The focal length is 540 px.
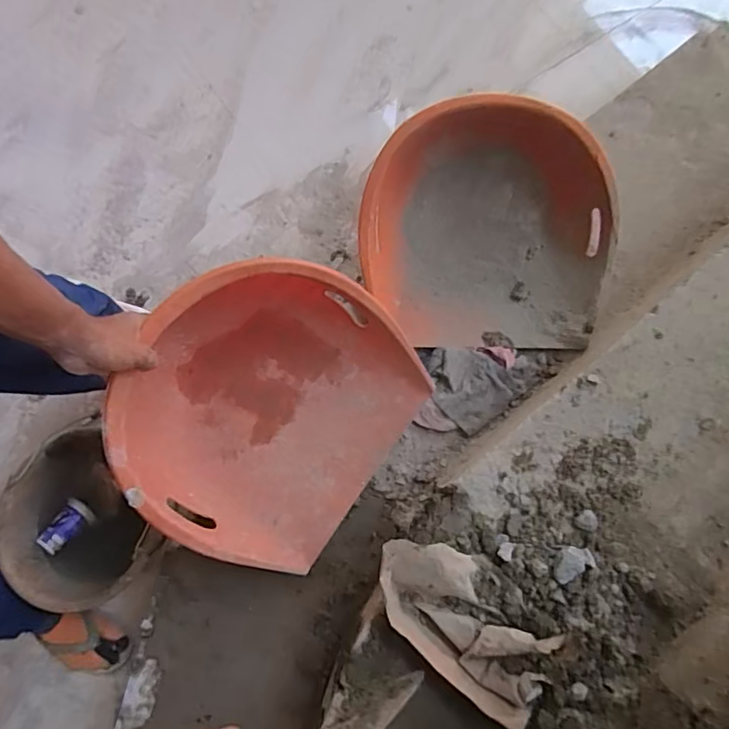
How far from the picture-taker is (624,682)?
692 mm

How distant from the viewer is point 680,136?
106.5 cm

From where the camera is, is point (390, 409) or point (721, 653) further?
point (390, 409)

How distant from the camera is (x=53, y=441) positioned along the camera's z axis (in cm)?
92.8

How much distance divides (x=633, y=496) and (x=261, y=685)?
2.180ft

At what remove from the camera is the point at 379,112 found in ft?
4.052

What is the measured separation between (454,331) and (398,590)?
451 mm

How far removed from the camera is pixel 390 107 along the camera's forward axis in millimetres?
1233

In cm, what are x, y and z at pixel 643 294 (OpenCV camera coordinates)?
(51.7, -13.0, 99.5)

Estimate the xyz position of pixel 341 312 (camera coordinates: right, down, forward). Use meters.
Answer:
(-0.036, -0.081, 0.844)

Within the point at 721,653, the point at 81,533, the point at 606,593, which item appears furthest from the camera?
the point at 81,533

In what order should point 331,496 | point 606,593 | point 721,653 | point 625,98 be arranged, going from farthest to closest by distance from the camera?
point 625,98
point 331,496
point 606,593
point 721,653

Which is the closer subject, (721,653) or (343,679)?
(721,653)

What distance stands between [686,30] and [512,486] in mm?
1258

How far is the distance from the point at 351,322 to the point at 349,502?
0.952ft

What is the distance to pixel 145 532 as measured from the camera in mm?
851

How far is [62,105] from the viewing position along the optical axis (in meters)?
1.280

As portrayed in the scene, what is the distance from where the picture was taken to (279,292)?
0.829m

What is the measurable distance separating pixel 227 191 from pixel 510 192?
0.639 meters

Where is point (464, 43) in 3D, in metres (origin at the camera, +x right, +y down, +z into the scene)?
(0.248, -0.791, 1.324)

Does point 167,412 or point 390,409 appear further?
point 390,409

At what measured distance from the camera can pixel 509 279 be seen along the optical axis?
3.252ft

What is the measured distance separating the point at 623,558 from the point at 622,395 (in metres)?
0.232
